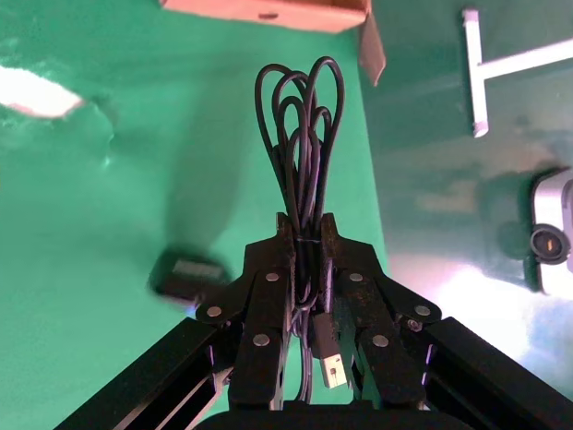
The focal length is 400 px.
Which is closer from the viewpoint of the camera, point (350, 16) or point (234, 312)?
point (234, 312)

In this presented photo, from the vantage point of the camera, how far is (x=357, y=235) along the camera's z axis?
442 mm

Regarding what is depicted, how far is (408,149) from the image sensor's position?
47.1 centimetres

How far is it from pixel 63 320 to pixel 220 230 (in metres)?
0.14

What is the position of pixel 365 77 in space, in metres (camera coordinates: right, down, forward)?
(0.085, -0.147, 0.434)

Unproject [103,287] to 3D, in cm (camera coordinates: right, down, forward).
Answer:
(-14.6, 5.8, 31.7)

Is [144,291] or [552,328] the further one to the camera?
[552,328]

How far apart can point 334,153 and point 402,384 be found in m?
0.36

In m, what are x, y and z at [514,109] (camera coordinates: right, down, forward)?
(0.319, -0.148, 0.567)

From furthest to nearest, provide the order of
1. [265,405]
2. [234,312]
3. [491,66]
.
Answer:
1. [491,66]
2. [234,312]
3. [265,405]

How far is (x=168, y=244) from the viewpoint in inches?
13.40

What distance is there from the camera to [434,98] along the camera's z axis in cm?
48.7

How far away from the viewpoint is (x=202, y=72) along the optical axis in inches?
13.63

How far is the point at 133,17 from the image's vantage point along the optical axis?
1.036 ft

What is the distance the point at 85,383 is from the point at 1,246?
124 millimetres

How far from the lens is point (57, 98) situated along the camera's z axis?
29.3 cm

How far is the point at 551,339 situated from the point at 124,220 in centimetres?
68.7

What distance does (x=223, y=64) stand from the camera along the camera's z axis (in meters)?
0.35

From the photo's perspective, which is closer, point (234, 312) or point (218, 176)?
point (234, 312)

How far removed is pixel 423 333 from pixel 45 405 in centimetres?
32.2

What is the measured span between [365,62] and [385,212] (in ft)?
0.54

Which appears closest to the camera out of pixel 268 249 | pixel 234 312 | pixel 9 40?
pixel 234 312

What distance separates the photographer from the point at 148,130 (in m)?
0.33
